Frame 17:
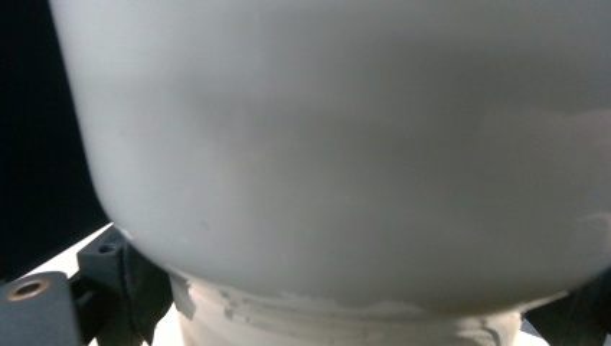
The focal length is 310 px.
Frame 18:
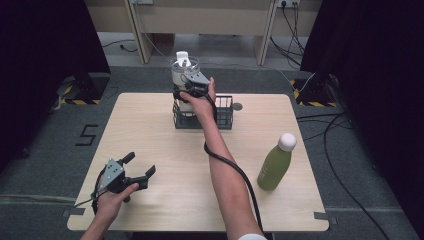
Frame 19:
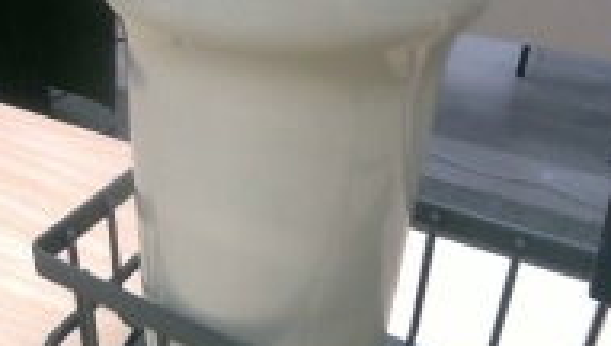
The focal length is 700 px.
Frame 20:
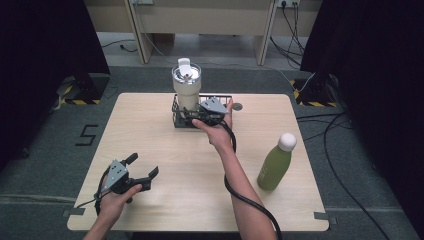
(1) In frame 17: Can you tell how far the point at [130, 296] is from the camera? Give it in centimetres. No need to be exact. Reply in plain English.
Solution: The image puts the point at [130, 296] at a depth of 7 cm.
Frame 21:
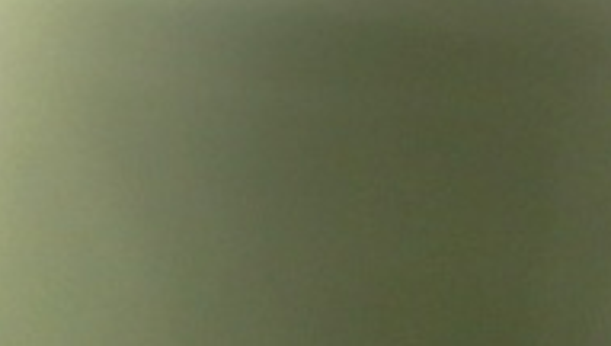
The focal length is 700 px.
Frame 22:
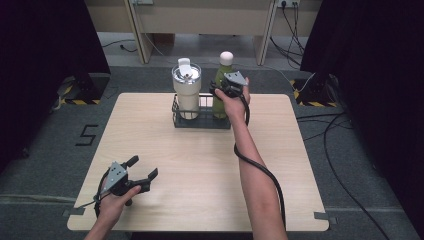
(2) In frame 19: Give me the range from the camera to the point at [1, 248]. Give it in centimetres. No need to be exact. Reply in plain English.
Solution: The image puts the point at [1, 248] at a depth of 36 cm.
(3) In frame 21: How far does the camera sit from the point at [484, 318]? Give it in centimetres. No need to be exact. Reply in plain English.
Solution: The estimated depth of the point at [484, 318] from the camera is 6 cm.
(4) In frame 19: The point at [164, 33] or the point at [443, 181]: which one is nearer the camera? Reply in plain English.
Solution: The nearer to the camera, of the point at [164, 33] and the point at [443, 181], is the point at [164, 33].
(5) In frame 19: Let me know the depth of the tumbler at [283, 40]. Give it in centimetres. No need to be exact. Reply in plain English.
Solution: Judging by eye, the tumbler at [283, 40] is 13 cm from the camera.
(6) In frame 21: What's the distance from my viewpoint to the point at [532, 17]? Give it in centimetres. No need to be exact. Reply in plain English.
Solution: The camera sees the point at [532, 17] at a depth of 5 cm.
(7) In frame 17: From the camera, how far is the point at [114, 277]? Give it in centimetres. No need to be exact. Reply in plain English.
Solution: The point at [114, 277] lies at roughly 7 cm from the camera.
